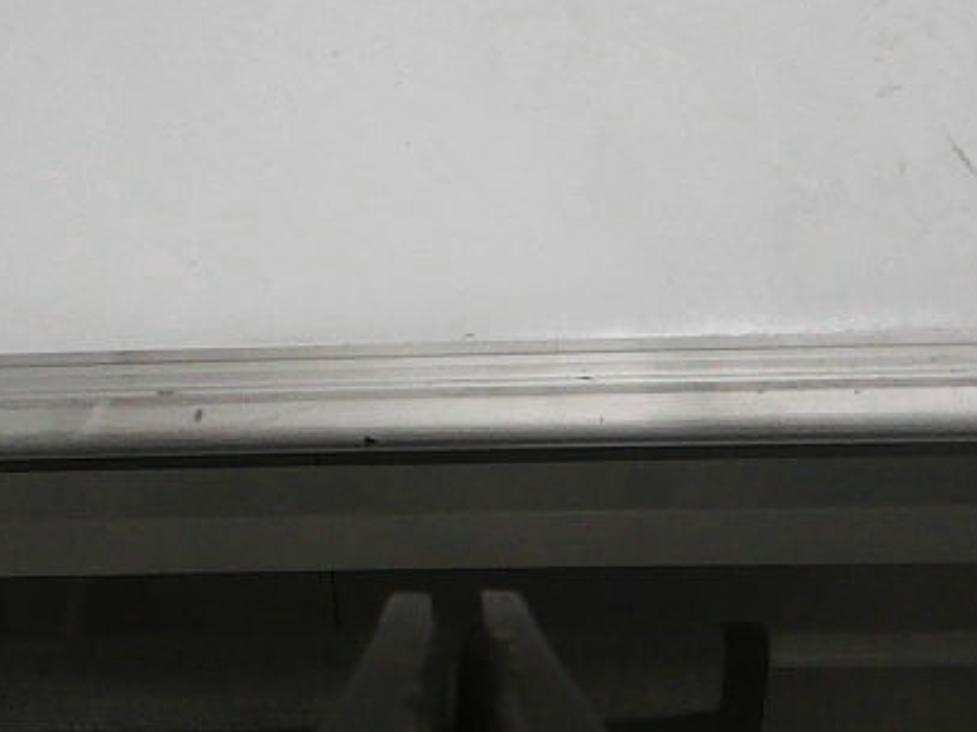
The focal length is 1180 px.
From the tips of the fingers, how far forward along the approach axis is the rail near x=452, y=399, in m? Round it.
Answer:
0.12
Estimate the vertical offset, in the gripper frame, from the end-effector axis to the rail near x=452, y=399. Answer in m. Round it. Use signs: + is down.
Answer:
0.02
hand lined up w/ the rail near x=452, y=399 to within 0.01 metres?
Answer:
no
